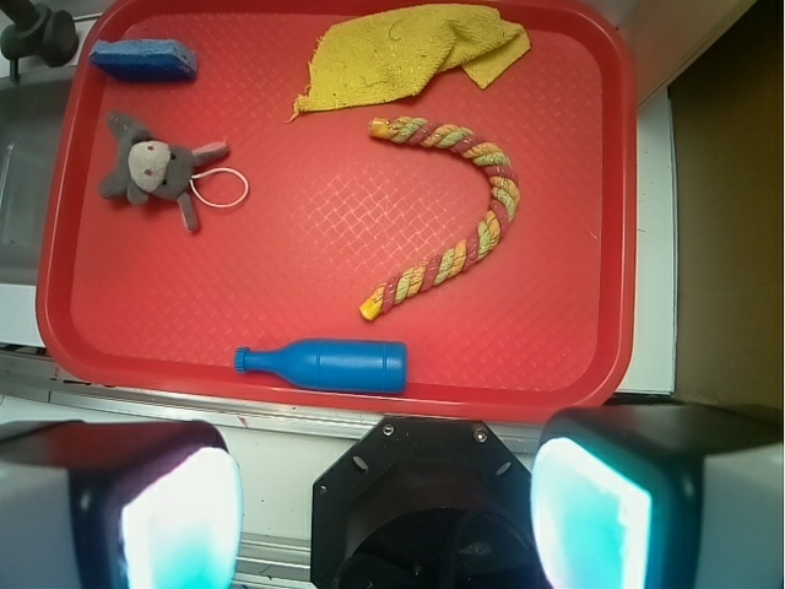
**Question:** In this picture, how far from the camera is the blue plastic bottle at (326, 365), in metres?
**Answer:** 0.253

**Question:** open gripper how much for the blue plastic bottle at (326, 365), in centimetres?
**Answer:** 3.1

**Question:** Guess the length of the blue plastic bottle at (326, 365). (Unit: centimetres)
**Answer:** 11.2

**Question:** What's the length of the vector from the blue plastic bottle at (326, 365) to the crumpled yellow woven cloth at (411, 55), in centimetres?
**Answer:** 21.6

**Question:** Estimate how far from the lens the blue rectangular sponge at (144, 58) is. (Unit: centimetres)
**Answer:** 27.9

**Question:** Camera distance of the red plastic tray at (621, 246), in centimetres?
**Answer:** 26.2

